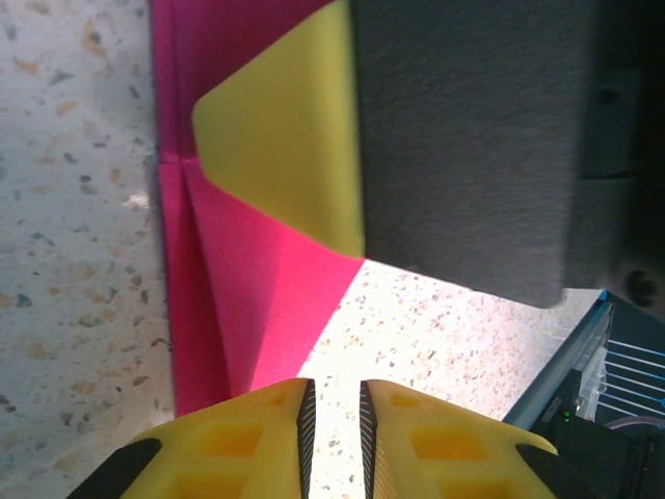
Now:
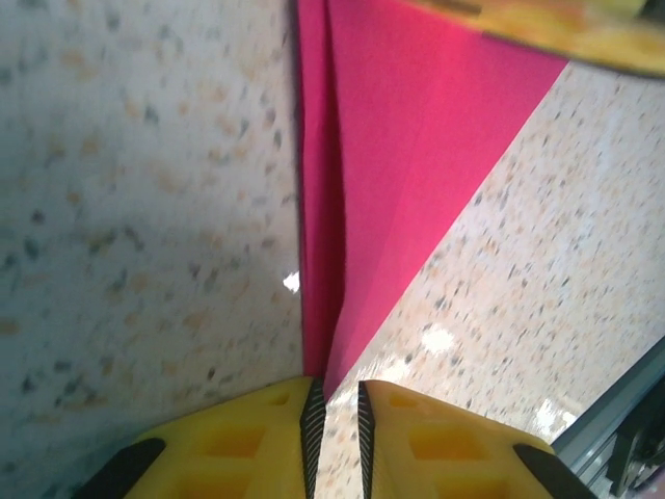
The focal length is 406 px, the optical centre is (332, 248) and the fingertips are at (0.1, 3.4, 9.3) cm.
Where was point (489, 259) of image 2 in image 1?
[355, 350]
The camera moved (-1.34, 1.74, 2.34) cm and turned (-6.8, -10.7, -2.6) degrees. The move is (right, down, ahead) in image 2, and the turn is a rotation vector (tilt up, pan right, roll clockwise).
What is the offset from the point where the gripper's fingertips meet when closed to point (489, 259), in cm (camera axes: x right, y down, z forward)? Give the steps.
Match in image 1: (355, 350)
Lens distortion: small
Corrected for the turn = (355, 350) rotated by (6.8, 10.7, 2.6) degrees = (428, 305)
Disparity in x = 428 - 489 = -61 px
Pixels from centre = 428 - 332 = 96 px
Depth = (focal length * move right - pixels from centre * move ahead) / disparity = (406 * (-1.34) - 96 * 2.34) / (-61) = (-544.04 - 224.64) / (-61) = -768.68 / (-61) = 12.6 cm
Right of the camera = (x - centre x) * depth / focal length = (489 - 332) * 12.6 / 406 = 4.9 cm
Down from the camera = (y - centre y) * depth / focal length = (259 - 248) * 12.6 / 406 = 0.3 cm
Offset = (right, down, depth) - fingertips = (4.9, 0.3, 12.6) - (0.1, 3.4, 9.3) = (4.8, -3.1, 3.3) cm
Between the fingers? no
